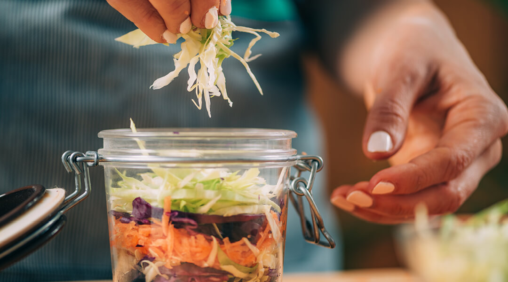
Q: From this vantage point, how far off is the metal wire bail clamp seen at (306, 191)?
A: Approximately 28.0 cm.
